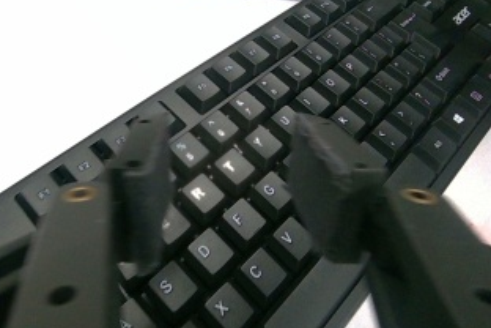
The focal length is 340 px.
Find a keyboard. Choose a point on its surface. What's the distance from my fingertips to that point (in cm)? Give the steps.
Where the fingertips would meet: pixel (223, 158), depth ≈ 10.8 cm
Keyboard: pixel (403, 60), depth ≈ 19.0 cm
Forward = object depth - fingertip depth = 19.0 - 10.8 = 8.2 cm
Right of the fingertips ≈ 10.5 cm
Down from the fingertips ≈ -5.8 cm
Straight-line distance = √(forward² + right² + down²) = √(8.2² + 10.5² + (-5.8)²) = 14.5 cm
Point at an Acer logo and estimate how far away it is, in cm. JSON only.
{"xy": [458, 19], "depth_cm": 22.2}
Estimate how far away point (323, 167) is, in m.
0.089
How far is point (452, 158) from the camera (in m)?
0.168
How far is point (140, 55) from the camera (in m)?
0.201
